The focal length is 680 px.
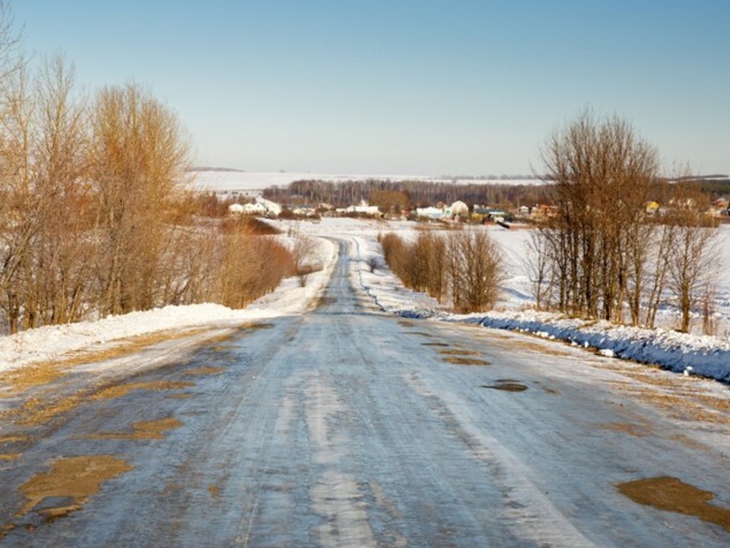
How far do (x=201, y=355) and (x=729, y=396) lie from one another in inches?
329

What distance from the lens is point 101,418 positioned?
7043 mm

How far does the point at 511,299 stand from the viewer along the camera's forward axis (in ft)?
197

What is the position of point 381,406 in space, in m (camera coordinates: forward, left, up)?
(7.75, -0.19, -1.51)

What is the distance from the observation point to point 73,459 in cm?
556

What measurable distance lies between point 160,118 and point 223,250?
11464 mm

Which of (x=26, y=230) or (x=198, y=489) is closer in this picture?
(x=198, y=489)

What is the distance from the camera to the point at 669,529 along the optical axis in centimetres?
427

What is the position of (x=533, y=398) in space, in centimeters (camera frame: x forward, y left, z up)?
(860, -212, -157)

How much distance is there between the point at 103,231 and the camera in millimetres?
27328

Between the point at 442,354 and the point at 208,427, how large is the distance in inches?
266

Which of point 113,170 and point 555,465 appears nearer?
point 555,465

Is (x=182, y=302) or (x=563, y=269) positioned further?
(x=182, y=302)

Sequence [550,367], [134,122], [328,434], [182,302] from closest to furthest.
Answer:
[328,434], [550,367], [134,122], [182,302]

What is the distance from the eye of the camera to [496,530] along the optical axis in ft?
13.6

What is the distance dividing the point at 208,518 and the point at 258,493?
54cm

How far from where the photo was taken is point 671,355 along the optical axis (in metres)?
11.8

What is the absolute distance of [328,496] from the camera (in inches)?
185

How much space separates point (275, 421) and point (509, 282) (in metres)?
68.7

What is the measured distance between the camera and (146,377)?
9.70m

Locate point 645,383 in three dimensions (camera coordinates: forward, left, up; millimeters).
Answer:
(9961, -4085, -1602)

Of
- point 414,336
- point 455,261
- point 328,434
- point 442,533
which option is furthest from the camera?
point 455,261

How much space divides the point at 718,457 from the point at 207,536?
4.51 m
